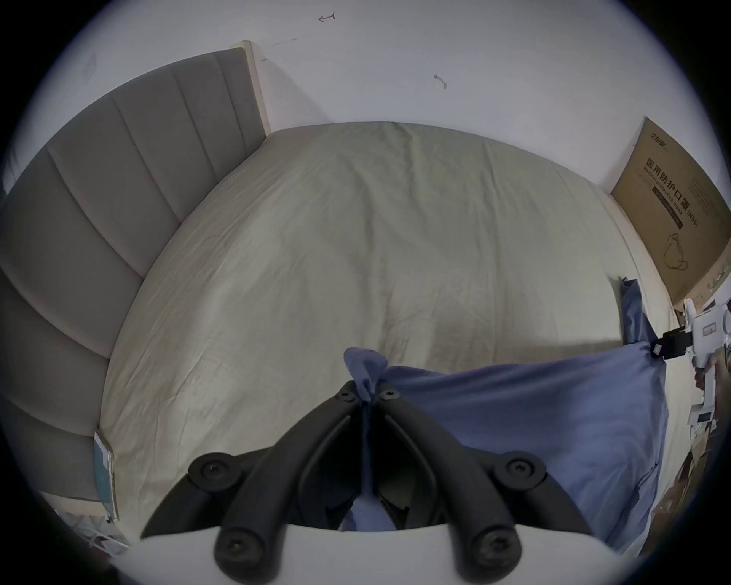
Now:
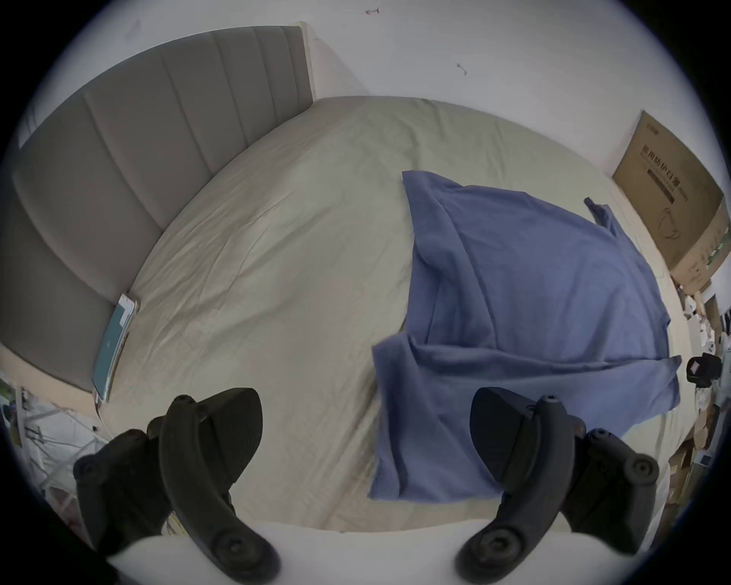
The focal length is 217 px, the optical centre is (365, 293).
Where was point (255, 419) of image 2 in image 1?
on the gripper
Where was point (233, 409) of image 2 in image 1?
on the gripper
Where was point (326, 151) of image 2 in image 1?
[247, 256]
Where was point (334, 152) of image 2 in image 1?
[256, 260]
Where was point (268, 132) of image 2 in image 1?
[203, 197]
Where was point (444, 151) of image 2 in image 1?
[411, 237]
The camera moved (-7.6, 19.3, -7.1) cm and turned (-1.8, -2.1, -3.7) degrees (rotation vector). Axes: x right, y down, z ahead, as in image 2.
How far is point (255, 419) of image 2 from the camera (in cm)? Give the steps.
In image 1: it moves with the camera, so can't triangulate
Estimated depth ≈ 7.8 cm
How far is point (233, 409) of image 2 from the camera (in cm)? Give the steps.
In image 1: it moves with the camera, so can't triangulate
Estimated depth ≈ 6.4 cm
